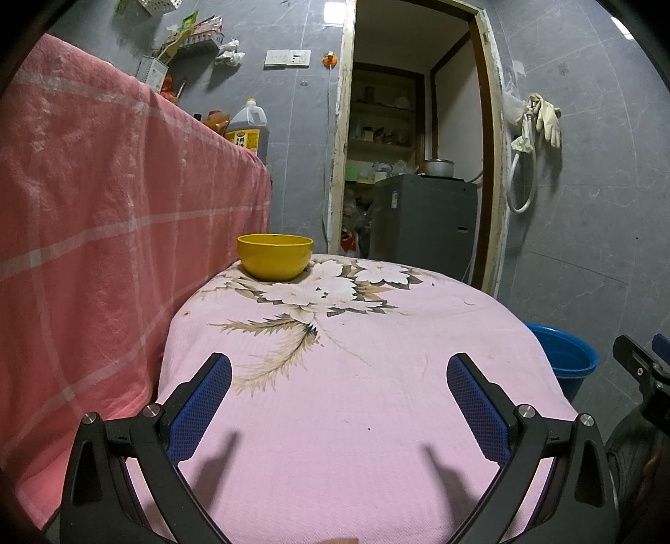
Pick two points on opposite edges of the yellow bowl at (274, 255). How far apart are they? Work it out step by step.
Physical size ~ 12.3 cm
Edge pixels: (239, 257), (310, 257)
Apparent size = 310 - 239 = 71 px
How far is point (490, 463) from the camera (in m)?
0.103
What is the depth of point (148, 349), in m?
0.196
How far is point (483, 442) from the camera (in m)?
0.068
